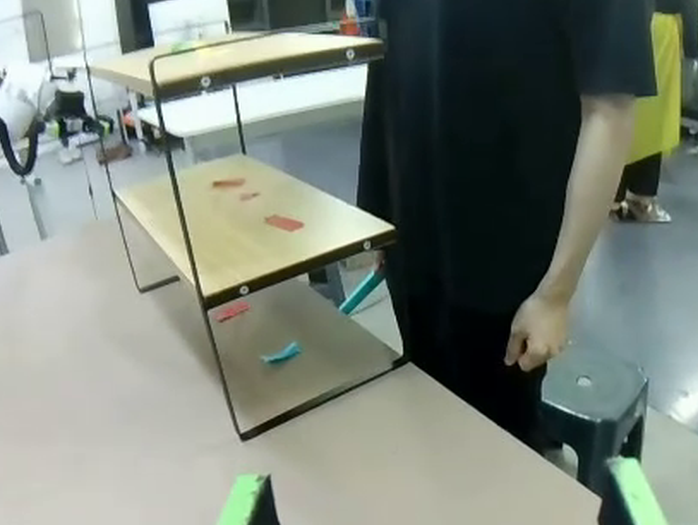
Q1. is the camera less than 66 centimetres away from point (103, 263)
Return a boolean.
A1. False

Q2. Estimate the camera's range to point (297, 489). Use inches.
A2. Depth: 20.5 inches.

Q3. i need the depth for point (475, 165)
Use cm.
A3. Depth: 74.2 centimetres.

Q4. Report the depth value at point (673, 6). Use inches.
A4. The camera is 96.9 inches from point (673, 6).

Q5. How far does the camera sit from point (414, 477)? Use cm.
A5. 51.9 centimetres.

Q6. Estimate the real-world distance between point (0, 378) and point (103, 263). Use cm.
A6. My estimate is 32.3 centimetres.

